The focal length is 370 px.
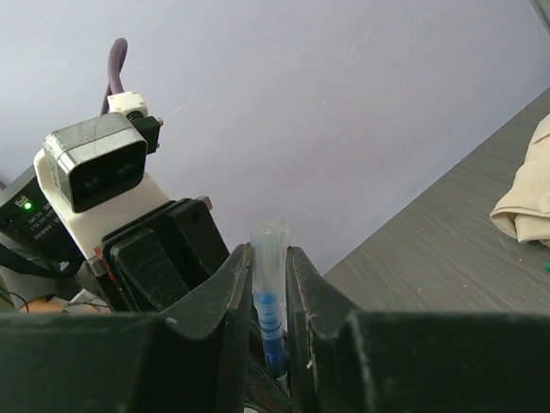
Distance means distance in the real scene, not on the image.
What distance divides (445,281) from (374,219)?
0.307 meters

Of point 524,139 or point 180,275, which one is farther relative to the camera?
point 524,139

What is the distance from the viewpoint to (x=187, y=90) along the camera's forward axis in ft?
2.312

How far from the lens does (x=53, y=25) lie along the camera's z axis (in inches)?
25.57

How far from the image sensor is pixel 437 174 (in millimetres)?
801

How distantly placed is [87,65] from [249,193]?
1.259 ft

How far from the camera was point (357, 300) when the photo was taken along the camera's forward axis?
2.071ft

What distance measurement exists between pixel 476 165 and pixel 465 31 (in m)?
0.270

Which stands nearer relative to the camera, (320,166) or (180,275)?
(180,275)

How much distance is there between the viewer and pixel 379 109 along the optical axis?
2.455 feet

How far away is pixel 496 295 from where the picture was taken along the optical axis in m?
0.445

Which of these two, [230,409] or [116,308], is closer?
[230,409]

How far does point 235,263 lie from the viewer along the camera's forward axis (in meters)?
0.118

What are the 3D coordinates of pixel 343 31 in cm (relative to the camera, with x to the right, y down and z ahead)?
(12.9, -33.0, 69.8)

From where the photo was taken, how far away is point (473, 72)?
74.2cm

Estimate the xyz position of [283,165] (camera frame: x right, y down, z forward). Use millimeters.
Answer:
(19, -83, 766)

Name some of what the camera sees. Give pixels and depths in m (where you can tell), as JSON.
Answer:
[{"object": "clear pen cap", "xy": [268, 250]}, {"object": "blue pen", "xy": [271, 321], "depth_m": 0.165}]

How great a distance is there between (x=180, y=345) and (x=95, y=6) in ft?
2.522
